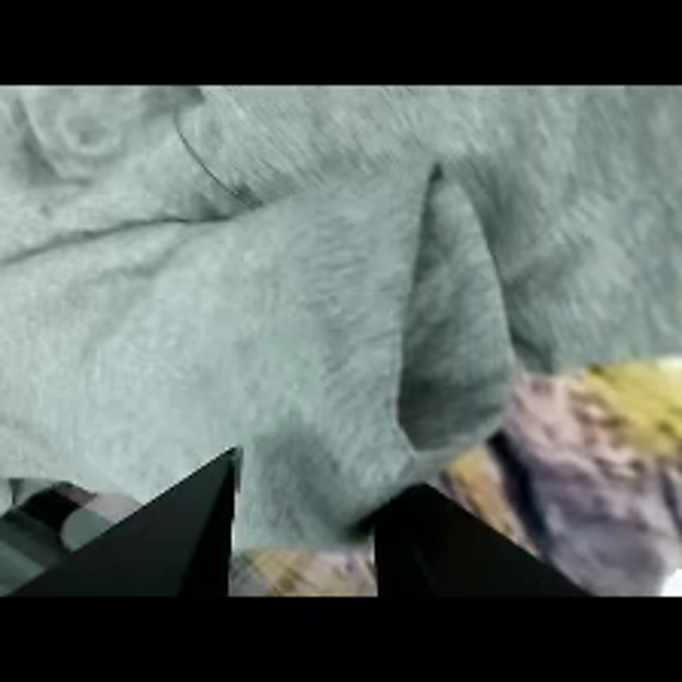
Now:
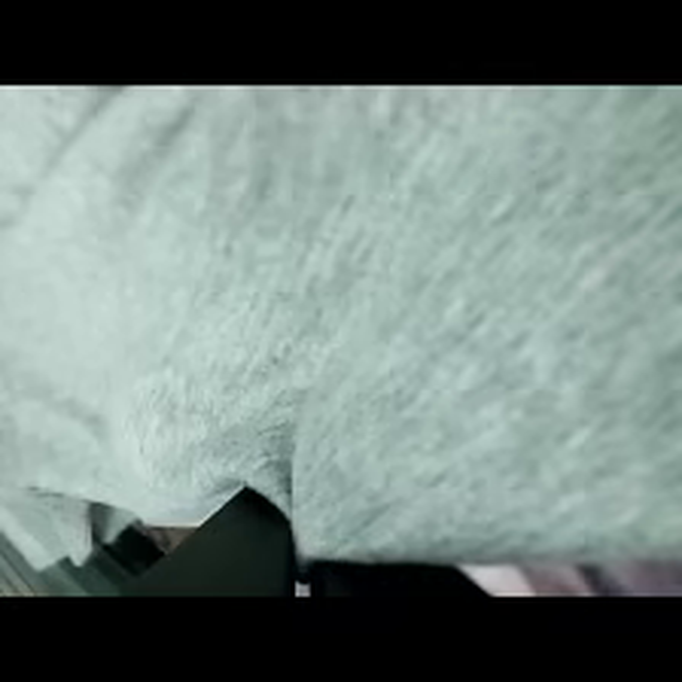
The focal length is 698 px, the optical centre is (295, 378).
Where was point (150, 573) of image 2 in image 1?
on the gripper
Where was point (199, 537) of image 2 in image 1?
on the gripper
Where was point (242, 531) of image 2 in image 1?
on the gripper
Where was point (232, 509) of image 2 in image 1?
on the gripper
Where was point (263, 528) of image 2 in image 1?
on the gripper
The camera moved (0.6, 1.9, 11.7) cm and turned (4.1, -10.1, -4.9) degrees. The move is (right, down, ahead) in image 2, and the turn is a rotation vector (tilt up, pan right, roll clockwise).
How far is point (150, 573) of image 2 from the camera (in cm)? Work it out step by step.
In image 1: it moves with the camera, so can't triangulate
Depth by eye ≈ 13.3 cm
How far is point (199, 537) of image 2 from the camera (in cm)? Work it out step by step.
In image 1: it moves with the camera, so can't triangulate
Depth by eye ≈ 14.5 cm
